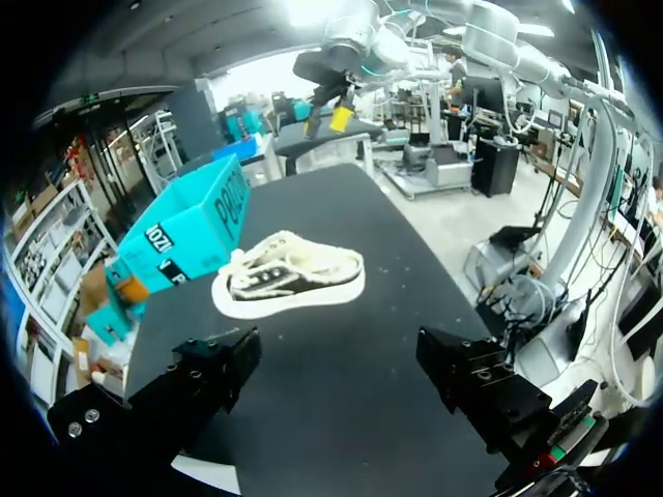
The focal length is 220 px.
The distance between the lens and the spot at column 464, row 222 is 156.0cm.
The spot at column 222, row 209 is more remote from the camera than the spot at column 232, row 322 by 9.6cm.
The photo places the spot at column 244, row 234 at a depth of 52.0cm.
